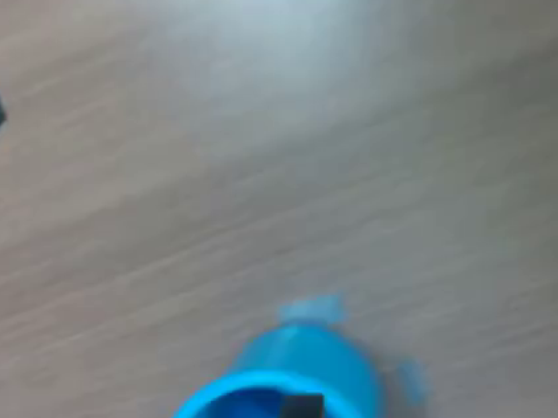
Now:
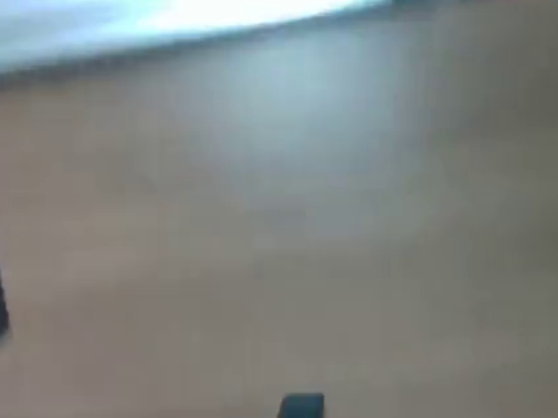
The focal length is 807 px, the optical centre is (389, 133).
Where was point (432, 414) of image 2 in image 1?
[541, 106]
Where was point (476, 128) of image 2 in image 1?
out of view
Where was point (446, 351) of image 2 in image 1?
[544, 23]
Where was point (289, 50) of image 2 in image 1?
out of view
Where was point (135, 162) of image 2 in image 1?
out of view
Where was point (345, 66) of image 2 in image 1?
out of view
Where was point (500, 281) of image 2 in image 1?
out of view
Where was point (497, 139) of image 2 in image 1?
out of view
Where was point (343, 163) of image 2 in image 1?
out of view
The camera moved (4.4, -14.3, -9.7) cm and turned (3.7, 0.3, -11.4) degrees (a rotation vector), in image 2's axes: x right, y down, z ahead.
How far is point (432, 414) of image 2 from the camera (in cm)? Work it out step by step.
In image 1: (541, 106)
Lens distortion: small
Corrected for the turn = (541, 106) rotated by (-3.7, -0.3, 11.4) degrees = (534, 188)
Shift in y = 188 − 414 = -226 px
Pixels from centre = 188 − 133 = 55 px
Depth = (focal length × move down − pixels from centre × move ahead) ÷ shift = (807 × (-14.3) − 55 × (-9.7)) ÷ (-226) = (-11540.1 − (-533.5)) ÷ (-226) = -11006.6 ÷ (-226) = 48.7 cm
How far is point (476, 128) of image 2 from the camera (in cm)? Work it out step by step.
In image 1: out of view, so can't triangulate
Estimated depth ≈ 47.3 cm
